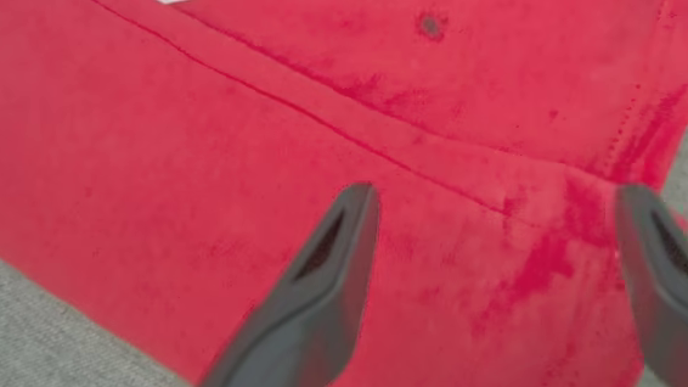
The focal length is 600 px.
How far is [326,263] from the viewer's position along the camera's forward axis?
90 mm

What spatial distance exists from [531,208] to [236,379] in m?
0.10

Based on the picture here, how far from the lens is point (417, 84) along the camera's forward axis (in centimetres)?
16.6

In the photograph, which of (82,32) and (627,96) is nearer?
(627,96)

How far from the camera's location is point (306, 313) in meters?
0.08

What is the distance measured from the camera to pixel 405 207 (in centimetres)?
15.7

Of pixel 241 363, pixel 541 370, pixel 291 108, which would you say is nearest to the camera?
pixel 241 363

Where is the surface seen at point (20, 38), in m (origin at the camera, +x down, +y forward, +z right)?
(-0.045, 0.193, -0.091)

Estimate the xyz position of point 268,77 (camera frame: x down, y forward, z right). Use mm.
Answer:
(-32, 174, -20)

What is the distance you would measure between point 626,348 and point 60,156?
6.25 inches

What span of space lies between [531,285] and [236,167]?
8.4 centimetres

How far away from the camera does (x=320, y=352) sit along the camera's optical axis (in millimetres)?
84

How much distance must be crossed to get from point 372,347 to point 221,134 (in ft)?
0.23

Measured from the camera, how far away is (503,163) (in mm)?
153

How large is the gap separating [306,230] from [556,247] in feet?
0.21

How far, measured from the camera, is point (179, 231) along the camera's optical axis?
0.17 metres

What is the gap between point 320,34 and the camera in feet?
0.57

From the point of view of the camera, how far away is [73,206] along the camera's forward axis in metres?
0.18

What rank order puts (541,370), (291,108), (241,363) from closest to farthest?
(241,363)
(541,370)
(291,108)

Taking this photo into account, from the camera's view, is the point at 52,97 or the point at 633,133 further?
the point at 52,97

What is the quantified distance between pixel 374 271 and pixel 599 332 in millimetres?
58

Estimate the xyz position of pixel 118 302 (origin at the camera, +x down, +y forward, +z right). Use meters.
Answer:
(0.028, 0.173, -0.057)
